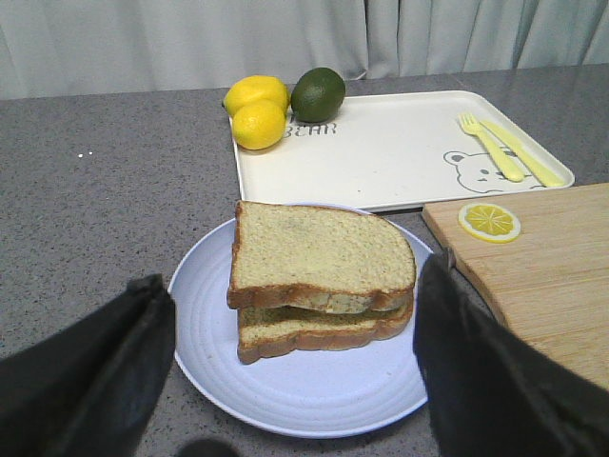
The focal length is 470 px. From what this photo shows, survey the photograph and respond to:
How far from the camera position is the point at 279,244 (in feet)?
1.17

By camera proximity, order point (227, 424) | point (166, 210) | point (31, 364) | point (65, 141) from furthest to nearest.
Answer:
point (65, 141), point (166, 210), point (227, 424), point (31, 364)

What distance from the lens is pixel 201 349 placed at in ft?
1.10

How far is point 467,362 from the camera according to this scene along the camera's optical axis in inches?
3.46

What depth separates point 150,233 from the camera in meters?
0.46

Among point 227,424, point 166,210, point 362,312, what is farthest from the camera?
point 166,210

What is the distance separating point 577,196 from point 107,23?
0.62m

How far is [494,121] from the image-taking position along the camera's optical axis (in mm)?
655

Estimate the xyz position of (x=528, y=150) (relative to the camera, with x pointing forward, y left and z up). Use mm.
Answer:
(588, -279, 71)

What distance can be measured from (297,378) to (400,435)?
0.253 ft

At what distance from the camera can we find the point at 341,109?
682 mm

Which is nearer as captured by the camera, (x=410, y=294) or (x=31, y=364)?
(x=31, y=364)

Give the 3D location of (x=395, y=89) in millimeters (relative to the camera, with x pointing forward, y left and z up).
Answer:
(753, -145, 189)

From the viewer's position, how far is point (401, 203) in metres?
0.48

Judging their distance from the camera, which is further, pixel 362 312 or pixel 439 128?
pixel 439 128

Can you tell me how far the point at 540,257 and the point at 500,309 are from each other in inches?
3.17

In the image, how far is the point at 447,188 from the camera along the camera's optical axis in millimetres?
523

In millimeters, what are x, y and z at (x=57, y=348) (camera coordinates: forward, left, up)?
(75, 40, -23)

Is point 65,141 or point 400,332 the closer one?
point 400,332

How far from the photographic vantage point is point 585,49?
841mm

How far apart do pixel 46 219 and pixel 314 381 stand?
0.32m

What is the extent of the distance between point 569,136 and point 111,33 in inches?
25.33

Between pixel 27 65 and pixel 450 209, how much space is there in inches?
23.62
